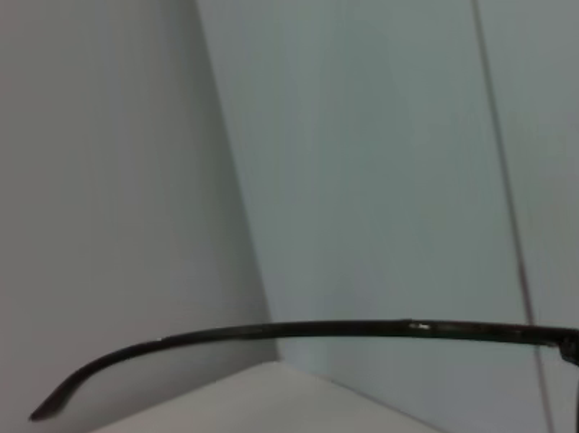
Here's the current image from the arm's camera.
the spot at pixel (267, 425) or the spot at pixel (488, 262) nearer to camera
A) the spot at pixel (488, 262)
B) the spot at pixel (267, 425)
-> A
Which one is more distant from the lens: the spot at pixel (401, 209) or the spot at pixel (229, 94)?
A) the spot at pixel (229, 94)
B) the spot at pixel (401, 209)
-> A
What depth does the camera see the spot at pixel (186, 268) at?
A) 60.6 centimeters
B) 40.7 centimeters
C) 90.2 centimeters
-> C
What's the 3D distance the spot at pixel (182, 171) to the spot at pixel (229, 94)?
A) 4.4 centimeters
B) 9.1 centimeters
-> B
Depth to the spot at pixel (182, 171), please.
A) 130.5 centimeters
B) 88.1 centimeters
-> B
